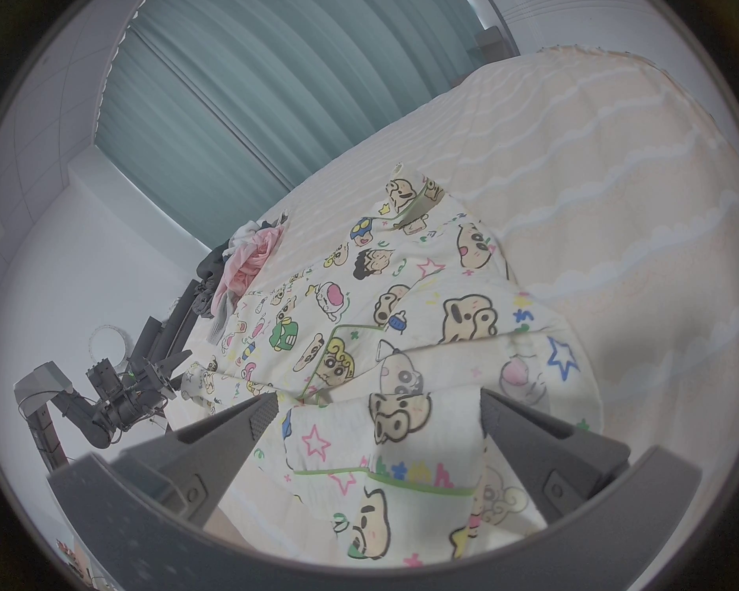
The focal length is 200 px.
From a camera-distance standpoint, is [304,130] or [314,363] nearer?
[314,363]

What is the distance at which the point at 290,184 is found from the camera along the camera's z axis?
148.5 cm

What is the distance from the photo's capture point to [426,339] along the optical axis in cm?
14.5

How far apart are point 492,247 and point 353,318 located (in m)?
0.14

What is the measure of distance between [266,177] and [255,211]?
40.6 cm

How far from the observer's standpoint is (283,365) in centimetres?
24.2

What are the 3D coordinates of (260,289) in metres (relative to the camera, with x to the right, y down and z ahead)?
(-0.271, -0.015, 0.469)

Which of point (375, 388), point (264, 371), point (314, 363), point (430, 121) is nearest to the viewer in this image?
point (375, 388)

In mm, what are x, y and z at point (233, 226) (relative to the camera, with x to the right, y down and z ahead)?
(-1456, -729, 1866)

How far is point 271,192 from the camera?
5.048 feet

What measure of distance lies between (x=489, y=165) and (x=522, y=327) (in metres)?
0.23

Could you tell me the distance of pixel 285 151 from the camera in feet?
4.12

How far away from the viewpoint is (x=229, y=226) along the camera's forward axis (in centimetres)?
186.9

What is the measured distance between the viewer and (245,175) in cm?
139.5

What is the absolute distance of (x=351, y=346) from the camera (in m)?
0.18

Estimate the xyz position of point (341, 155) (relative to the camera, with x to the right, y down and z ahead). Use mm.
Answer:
(-157, -790, 1009)

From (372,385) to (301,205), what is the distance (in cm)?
80.5

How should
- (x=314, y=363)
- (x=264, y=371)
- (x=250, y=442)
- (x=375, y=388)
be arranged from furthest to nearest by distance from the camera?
(x=264, y=371) → (x=314, y=363) → (x=375, y=388) → (x=250, y=442)

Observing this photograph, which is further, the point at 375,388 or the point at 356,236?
the point at 356,236

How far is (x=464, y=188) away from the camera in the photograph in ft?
0.72

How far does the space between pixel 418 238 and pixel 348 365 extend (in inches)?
5.72

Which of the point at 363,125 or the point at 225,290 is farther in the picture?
the point at 363,125

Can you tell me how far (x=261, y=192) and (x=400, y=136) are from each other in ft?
4.88
